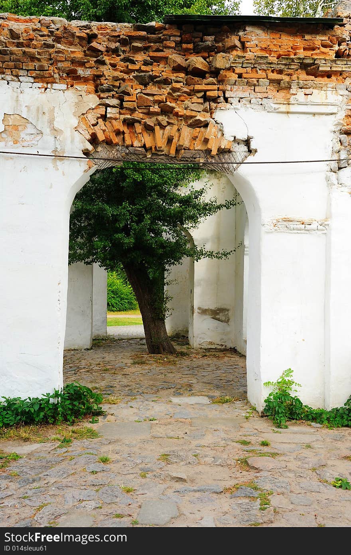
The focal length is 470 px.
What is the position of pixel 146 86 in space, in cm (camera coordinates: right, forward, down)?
(-35, 572, -230)

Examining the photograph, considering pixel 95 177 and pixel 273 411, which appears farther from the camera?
pixel 95 177

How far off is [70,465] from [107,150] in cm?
353

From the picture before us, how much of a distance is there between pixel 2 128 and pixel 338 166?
4.02m

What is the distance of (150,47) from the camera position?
5703mm

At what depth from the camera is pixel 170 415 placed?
585 cm

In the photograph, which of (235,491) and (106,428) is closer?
(235,491)

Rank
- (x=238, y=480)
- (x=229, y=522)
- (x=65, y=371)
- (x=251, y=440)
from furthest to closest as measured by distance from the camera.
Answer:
(x=65, y=371), (x=251, y=440), (x=238, y=480), (x=229, y=522)

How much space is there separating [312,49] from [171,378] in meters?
5.36

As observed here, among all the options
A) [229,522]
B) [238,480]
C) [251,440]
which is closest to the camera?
[229,522]

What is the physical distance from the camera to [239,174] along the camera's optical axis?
19.1ft

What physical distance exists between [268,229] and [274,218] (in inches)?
6.3

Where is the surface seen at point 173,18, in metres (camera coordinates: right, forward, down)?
(-0.03, 5.55, -3.03)

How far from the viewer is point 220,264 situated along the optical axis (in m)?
11.4

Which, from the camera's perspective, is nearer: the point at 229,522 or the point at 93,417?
the point at 229,522

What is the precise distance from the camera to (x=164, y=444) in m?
4.83

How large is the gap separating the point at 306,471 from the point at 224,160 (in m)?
3.59

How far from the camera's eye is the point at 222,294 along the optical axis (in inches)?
447

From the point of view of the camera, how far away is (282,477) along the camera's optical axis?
4031 mm

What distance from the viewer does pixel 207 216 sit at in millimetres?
10984

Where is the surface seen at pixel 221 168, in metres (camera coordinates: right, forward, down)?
(0.57, 5.98, -1.38)

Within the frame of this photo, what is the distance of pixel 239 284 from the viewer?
35.2ft
